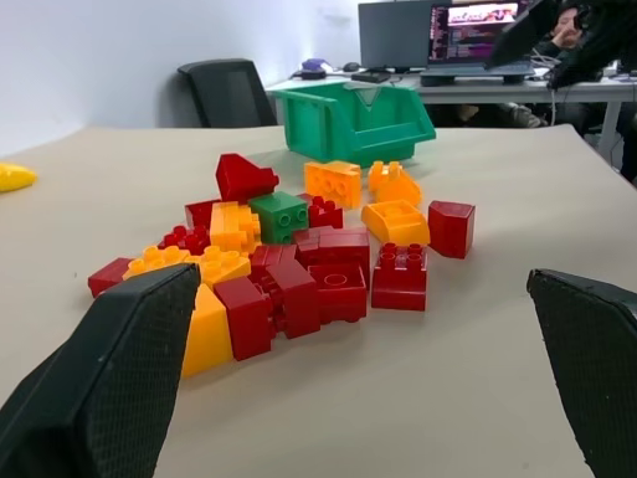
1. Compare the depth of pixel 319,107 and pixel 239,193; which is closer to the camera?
Pixel 239,193
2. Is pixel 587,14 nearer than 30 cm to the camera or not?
No
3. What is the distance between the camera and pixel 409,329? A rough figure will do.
About 28 cm
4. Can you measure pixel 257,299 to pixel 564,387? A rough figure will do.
About 18 cm
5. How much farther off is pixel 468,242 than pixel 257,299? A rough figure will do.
About 11 cm
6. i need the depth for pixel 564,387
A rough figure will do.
About 9 cm
